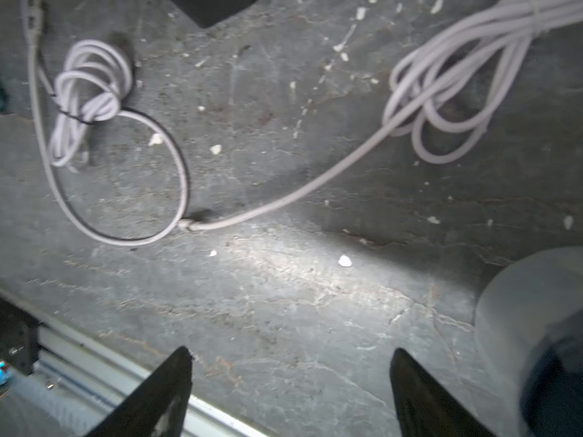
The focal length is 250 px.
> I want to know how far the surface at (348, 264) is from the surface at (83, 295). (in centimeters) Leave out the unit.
26
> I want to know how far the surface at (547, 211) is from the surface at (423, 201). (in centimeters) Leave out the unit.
6
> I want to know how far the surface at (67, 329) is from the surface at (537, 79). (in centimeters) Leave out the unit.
42
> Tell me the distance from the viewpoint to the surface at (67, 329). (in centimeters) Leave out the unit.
26
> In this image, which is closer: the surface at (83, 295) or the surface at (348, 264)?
surface at (348, 264)
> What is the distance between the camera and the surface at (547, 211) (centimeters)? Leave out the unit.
12
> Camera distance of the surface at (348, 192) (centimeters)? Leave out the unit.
15
